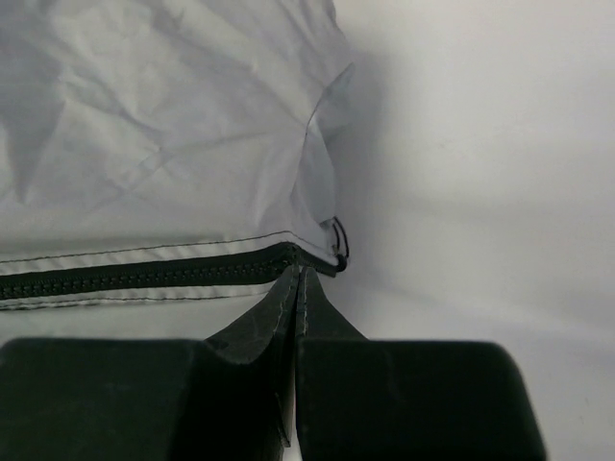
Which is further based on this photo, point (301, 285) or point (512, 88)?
point (512, 88)

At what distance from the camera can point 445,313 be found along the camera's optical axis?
255 millimetres

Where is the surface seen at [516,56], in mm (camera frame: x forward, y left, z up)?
(248, -134, 115)

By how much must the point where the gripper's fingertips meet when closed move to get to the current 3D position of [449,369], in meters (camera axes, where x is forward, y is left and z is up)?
(-0.117, -0.017, 0.006)

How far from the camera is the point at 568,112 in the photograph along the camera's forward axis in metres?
0.238

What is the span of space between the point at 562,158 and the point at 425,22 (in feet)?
0.434

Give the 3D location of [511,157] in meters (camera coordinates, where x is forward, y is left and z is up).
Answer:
(0.247, -0.129, 0.047)

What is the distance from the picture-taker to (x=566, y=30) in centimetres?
24.2

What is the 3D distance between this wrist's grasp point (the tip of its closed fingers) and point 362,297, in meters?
0.130

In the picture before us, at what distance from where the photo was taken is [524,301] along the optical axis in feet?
0.796

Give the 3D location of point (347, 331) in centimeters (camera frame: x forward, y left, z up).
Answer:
(8.5, -0.7, -2.3)

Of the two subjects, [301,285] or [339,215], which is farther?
[339,215]

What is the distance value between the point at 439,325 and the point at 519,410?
24.0 cm

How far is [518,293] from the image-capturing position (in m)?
0.244

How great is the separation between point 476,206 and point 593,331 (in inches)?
4.09

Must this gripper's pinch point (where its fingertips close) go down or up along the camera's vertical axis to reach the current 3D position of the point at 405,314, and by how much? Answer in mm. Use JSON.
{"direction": "down", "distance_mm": 41}

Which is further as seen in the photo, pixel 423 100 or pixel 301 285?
pixel 423 100

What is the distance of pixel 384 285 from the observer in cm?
26.6

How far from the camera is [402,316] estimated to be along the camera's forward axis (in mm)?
262

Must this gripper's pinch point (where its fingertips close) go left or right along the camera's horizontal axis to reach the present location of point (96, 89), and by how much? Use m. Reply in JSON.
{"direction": "left", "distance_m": 0.158}

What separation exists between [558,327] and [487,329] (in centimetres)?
4.2

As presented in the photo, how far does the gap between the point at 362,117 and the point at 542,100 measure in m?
0.118

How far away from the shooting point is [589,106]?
23.6 cm

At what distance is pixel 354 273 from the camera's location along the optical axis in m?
0.272

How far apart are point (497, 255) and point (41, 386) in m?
0.261
